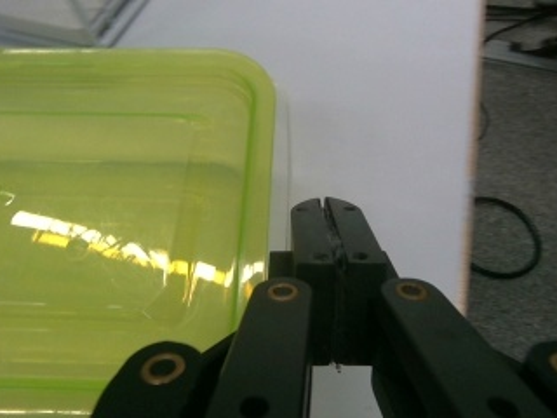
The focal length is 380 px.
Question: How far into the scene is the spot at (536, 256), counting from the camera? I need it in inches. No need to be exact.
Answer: 32

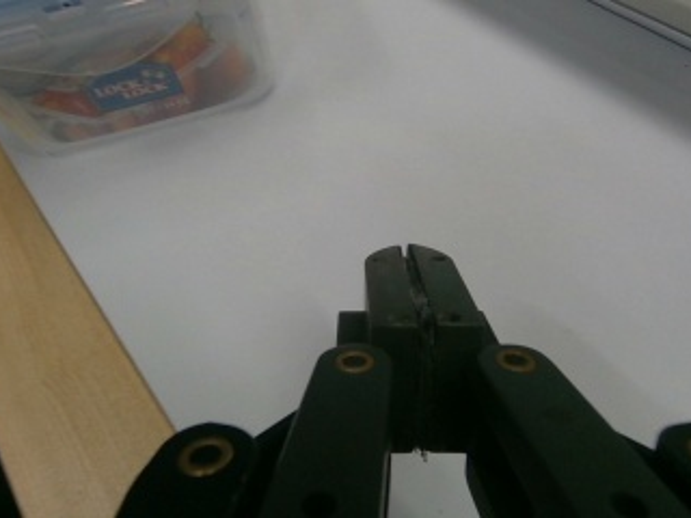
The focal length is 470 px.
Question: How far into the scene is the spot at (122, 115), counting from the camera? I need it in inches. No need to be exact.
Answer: 8

